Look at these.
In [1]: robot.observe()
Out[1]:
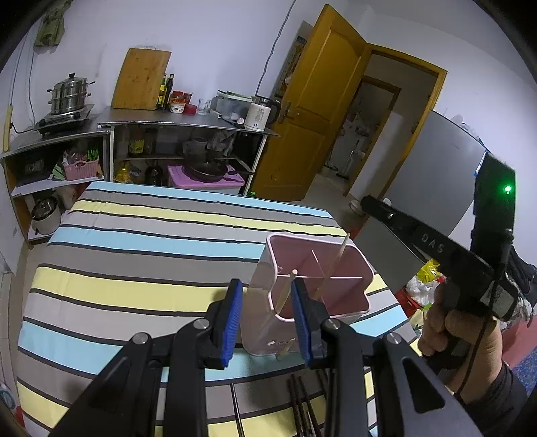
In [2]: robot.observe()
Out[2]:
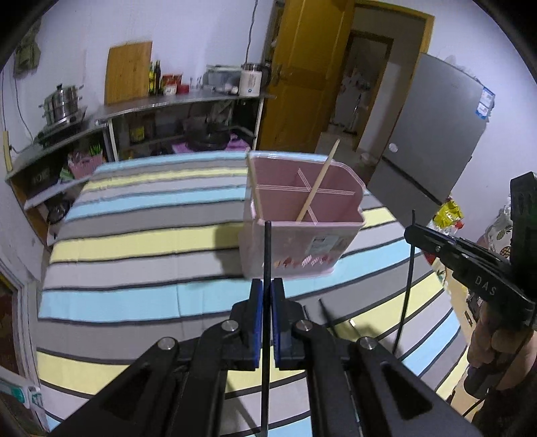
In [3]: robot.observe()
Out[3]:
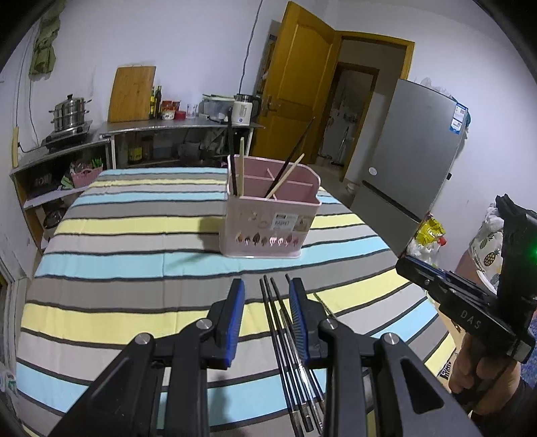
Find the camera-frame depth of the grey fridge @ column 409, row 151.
about 0.920 metres
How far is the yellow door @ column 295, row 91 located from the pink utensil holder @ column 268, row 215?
about 1.750 metres
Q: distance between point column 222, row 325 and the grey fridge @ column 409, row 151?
about 1.300 metres
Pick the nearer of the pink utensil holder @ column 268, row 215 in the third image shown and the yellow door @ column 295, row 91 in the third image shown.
the pink utensil holder
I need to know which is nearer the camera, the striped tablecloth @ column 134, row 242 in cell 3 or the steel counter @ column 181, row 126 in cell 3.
the striped tablecloth
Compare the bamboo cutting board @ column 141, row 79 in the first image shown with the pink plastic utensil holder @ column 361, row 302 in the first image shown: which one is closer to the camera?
the pink plastic utensil holder
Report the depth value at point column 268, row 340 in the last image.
about 0.230 metres
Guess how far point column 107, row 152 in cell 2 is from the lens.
about 0.819 metres
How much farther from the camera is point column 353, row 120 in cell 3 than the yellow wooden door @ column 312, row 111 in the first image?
2.034 metres
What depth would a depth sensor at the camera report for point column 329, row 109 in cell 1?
about 1.582 metres
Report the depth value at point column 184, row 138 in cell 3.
about 1.506 metres
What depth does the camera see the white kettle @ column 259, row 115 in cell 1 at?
about 1.179 metres
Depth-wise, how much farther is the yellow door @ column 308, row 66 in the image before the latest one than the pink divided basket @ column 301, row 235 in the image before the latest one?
about 1.063 metres
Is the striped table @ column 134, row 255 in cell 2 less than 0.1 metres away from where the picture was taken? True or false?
false
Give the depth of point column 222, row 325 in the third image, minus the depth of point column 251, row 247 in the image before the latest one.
-0.164 metres
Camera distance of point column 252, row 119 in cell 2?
about 1.423 metres
